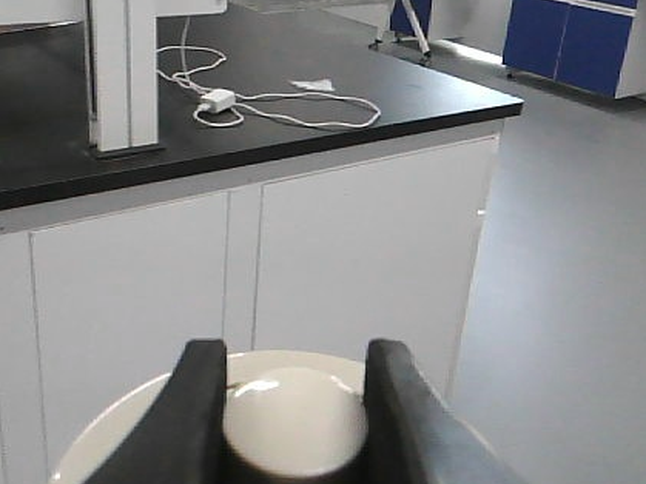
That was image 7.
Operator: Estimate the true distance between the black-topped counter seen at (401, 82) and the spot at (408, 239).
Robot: distance from the black-topped counter seen at (401, 82) to the spot at (408, 239) is roughly 0.31 m
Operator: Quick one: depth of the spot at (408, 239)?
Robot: The z-distance from the camera to the spot at (408, 239) is 1.37 m.
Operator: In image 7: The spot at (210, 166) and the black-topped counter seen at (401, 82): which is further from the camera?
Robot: Looking at the spot at (210, 166) and the black-topped counter seen at (401, 82), the one further back is the black-topped counter seen at (401, 82).
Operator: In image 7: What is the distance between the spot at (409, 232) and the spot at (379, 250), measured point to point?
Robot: The spot at (379, 250) lies at a distance from the spot at (409, 232) of about 0.07 m.
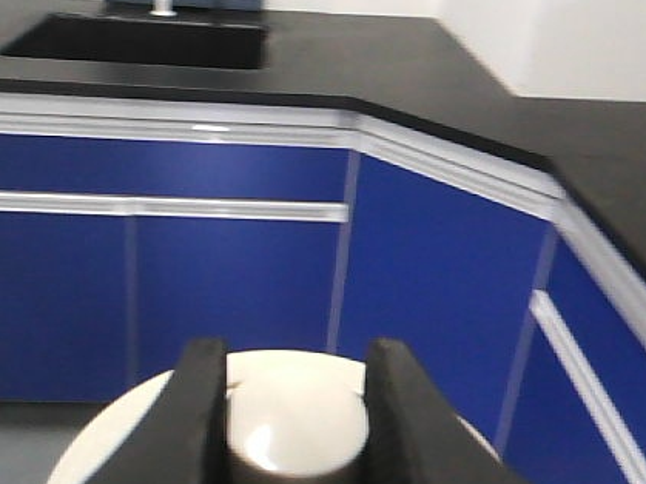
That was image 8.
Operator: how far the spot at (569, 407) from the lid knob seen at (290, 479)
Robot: The lid knob seen at (290, 479) lies at a distance from the spot at (569, 407) of about 1.01 m.
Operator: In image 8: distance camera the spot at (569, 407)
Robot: The camera depth at the spot at (569, 407) is 1.04 m.
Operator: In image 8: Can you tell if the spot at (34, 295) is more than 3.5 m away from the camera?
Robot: No.
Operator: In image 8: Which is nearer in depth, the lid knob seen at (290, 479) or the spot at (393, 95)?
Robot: For the lid knob seen at (290, 479) versus the spot at (393, 95), closer to the camera is the lid knob seen at (290, 479).
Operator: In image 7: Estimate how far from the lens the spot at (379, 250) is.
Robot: The estimated depth of the spot at (379, 250) from the camera is 1.34 m.
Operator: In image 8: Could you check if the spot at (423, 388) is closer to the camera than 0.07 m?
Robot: No.
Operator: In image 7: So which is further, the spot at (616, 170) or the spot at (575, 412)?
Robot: Of the spot at (616, 170) and the spot at (575, 412), the one sitting further away is the spot at (616, 170).
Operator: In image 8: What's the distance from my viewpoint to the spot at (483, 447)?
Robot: The range from the camera to the spot at (483, 447) is 0.10 m.
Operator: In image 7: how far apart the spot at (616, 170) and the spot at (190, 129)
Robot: Measured point to point, the spot at (616, 170) and the spot at (190, 129) are 2.70 m apart.
